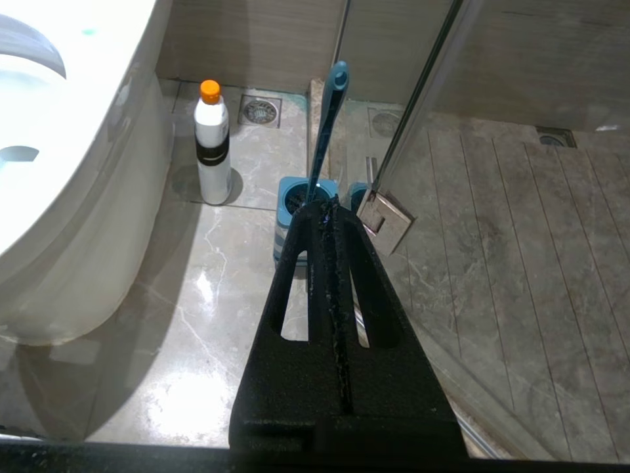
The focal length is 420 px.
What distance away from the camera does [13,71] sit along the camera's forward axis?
560 mm

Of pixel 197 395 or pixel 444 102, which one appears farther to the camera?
pixel 197 395

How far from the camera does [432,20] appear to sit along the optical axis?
1.251 ft

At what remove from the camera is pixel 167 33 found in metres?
0.940

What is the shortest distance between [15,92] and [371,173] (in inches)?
20.65

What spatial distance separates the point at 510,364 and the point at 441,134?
1.754 feet

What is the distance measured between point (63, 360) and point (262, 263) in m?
0.398

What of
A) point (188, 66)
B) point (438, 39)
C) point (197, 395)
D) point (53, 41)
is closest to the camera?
point (438, 39)

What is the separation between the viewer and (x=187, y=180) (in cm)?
92.5

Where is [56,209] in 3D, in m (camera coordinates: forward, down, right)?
(0.402, -0.027, -0.260)

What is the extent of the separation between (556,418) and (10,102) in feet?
3.335

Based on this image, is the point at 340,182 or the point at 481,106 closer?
the point at 481,106

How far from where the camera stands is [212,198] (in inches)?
34.73

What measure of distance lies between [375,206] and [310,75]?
0.614 metres

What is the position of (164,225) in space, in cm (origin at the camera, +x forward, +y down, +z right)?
(86.0, -2.4, -31.7)

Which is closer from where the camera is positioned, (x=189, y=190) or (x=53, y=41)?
(x=53, y=41)

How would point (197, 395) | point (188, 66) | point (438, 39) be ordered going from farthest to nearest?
point (188, 66)
point (197, 395)
point (438, 39)

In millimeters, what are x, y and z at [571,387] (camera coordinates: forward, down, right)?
(780, 268, 455)

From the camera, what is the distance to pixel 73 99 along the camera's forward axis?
455 mm

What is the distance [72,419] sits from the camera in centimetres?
65.4

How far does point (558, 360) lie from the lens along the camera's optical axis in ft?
2.630

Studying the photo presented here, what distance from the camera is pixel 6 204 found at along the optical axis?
37.8cm

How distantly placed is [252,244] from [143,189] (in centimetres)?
24.7
